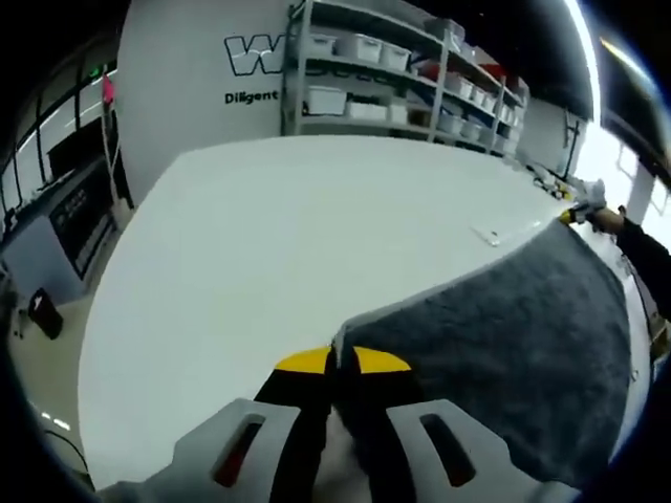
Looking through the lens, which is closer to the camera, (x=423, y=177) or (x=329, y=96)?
(x=423, y=177)

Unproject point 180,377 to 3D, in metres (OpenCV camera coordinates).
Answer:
(-0.095, 0.076, 0.091)

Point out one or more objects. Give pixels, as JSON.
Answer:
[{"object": "towel", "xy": [514, 335]}]

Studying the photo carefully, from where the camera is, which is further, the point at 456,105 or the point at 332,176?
the point at 456,105

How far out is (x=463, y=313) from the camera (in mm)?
138

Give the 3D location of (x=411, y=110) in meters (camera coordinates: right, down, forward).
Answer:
(0.964, -1.893, 2.454)

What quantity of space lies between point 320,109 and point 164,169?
163.6 cm

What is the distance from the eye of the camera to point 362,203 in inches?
10.88

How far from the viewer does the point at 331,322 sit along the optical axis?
141 millimetres

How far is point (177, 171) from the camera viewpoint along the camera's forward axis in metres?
0.362

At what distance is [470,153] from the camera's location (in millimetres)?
891

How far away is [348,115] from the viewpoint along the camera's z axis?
6.247ft

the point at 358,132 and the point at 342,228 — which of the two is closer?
the point at 342,228

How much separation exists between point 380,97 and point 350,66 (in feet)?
1.963

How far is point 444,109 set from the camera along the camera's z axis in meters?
2.685

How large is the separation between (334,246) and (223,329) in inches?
4.69

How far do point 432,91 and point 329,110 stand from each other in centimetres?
179.6

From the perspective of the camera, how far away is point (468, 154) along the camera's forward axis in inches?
33.12
